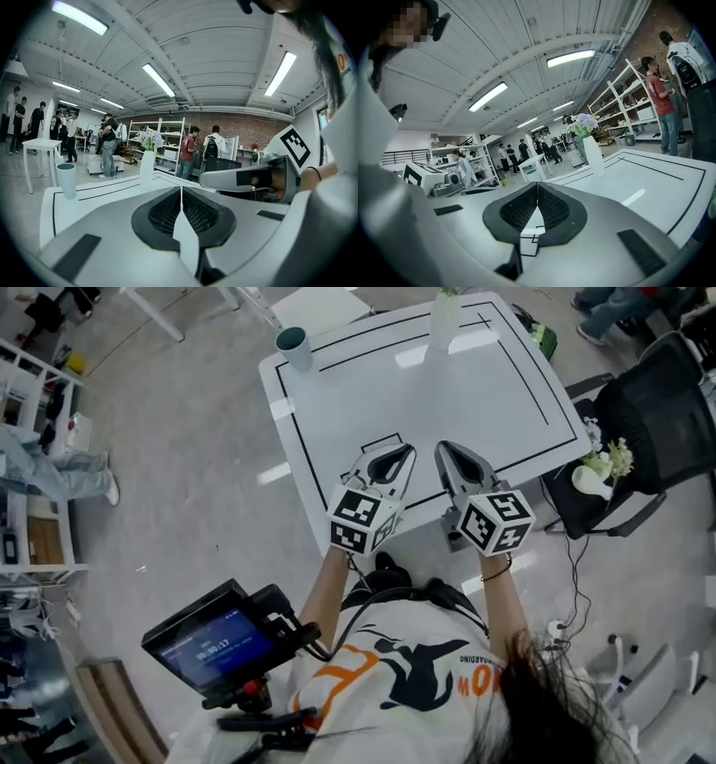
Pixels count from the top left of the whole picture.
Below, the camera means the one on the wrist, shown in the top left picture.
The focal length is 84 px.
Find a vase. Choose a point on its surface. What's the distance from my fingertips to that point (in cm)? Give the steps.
Where the fingertips would meet: pixel (186, 183), depth ≈ 11.0 cm
Vase: pixel (147, 166), depth ≈ 39.4 cm
Ahead = object depth - fingertip depth = 39.4 - 11.0 = 28.4 cm
Right of the fingertips ≈ -17.3 cm
Down from the fingertips ≈ 5.7 cm
Total distance = √(ahead² + right² + down²) = √(28.4² + (-17.3)² + 5.7²) = 33.7 cm
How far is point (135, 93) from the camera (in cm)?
273.9
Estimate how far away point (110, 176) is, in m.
1.67
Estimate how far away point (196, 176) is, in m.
2.68
